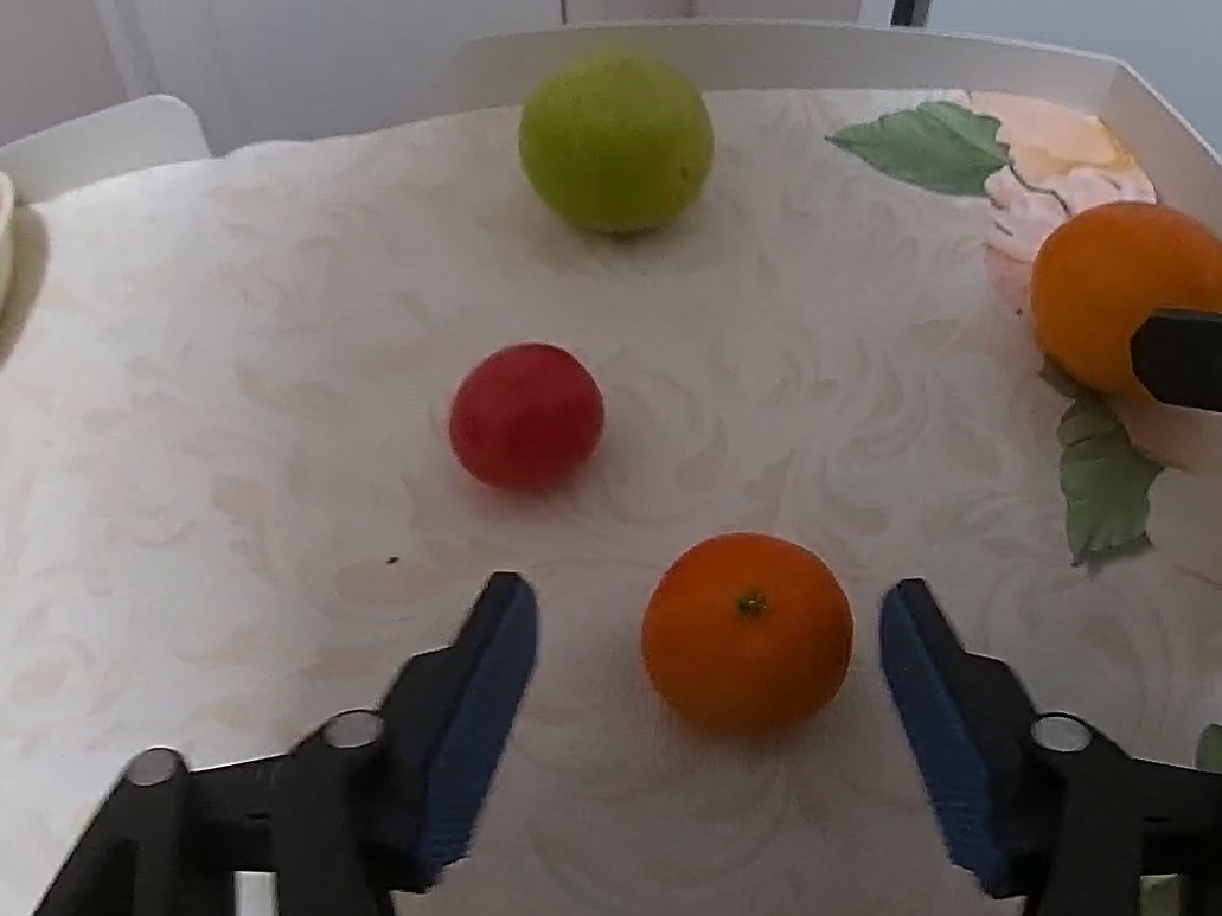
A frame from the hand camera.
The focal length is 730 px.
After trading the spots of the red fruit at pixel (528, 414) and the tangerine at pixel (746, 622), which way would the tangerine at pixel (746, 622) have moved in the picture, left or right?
left
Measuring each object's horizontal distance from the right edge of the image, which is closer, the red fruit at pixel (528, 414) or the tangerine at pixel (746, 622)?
the tangerine
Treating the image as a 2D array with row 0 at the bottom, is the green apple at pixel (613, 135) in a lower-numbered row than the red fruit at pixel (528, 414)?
no
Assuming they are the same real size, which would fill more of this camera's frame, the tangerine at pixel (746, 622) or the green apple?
the tangerine
